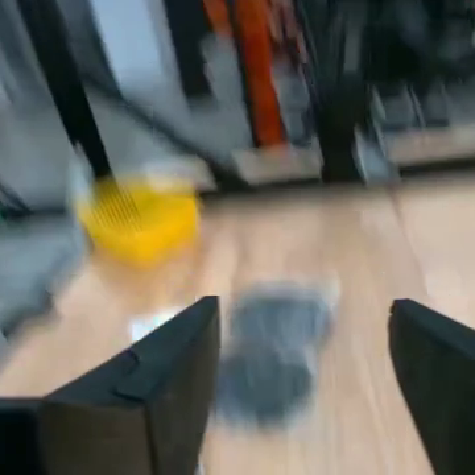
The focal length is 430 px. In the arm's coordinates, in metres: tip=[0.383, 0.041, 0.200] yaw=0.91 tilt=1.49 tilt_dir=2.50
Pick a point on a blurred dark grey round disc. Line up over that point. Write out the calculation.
Blurred dark grey round disc: at (272, 346)
Spot straight below the gripper: below the picture
Gap right in the picture ≈ -0.031 m
Gap up in the picture ≈ 0.205 m
Picture right, in the arm's axes = (cos(yaw), sin(yaw)) = (cos(0.91), sin(0.91)) = (0.614, 0.790)
Picture up, in the arm's axes = (-sin(yaw), cos(yaw)) = (-0.790, 0.614)
Move = gap right × picture right + gap up × picture up = -0.031 × (0.614, 0.790) + 0.205 × (-0.790, 0.614) = (-0.181, 0.101) m
Goal = tip + move = (0.383, 0.041) + (-0.181, 0.101) = (0.202, 0.142) m
Distance to move = √((-0.181)² + 0.101²) = 0.207 m
Lined up to begin with (within 0.02 m)? 0.207 ≥ 0.02, so no
